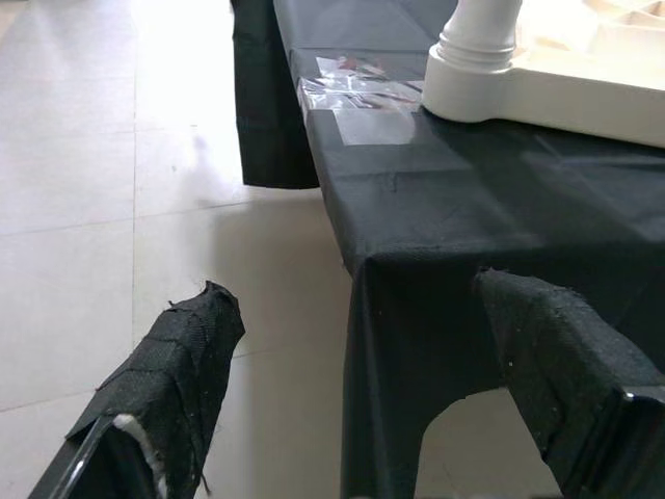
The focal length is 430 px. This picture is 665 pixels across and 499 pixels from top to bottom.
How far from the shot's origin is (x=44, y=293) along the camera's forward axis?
0.914 metres

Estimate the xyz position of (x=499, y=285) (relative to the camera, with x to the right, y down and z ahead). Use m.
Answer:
(0.037, 0.008, 0.095)

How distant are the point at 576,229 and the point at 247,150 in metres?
0.883

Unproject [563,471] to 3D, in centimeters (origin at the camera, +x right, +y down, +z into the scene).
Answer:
(3.9, 3.8, 7.0)

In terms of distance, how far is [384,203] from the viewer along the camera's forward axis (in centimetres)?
22.1

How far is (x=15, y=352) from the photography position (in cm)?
81.5

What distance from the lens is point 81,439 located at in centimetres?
5.8

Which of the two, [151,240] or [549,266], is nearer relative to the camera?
[549,266]

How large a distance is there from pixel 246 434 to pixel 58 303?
20.27 inches

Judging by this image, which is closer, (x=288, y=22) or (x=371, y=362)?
(x=371, y=362)

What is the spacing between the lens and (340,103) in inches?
11.97

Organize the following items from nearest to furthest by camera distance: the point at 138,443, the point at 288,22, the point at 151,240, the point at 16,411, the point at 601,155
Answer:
the point at 138,443, the point at 601,155, the point at 288,22, the point at 16,411, the point at 151,240

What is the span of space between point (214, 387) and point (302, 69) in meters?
0.317

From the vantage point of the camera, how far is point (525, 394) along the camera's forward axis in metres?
0.082

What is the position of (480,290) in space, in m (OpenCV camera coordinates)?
(0.037, 0.011, 0.107)

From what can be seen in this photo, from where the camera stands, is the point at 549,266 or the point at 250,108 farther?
the point at 250,108

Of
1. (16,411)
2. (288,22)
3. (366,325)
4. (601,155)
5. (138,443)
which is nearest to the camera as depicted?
(138,443)

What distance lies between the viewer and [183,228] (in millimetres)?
1089

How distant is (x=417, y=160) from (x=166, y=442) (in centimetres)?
21.8

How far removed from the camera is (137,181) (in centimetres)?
120.9

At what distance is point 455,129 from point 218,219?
924 mm

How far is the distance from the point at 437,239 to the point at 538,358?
0.127 meters

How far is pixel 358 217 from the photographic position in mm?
210
